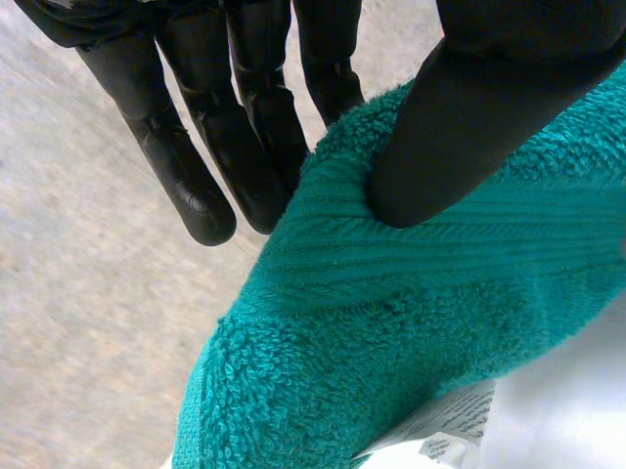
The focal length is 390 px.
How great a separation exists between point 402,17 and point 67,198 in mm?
810

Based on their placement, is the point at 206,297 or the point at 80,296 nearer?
the point at 80,296

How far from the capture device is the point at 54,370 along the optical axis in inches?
23.21

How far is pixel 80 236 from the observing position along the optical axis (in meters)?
0.609

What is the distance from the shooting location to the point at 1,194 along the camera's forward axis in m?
0.565

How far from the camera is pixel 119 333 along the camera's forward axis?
63.1 centimetres

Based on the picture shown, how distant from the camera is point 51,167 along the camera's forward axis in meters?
0.593

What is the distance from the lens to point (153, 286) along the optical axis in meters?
0.654

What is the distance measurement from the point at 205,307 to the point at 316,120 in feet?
1.421

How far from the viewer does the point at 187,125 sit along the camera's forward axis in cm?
68.0

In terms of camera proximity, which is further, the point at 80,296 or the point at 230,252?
the point at 230,252

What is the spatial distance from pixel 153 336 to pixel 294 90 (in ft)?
1.766

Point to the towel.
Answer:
[392, 323]

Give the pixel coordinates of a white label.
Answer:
(452, 419)

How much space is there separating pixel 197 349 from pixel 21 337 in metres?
0.262

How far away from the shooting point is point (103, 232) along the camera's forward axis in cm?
62.2

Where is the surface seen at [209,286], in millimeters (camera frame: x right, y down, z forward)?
(-189, 89, 695)

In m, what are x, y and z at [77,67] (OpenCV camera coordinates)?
(-0.380, -0.274, 0.612)
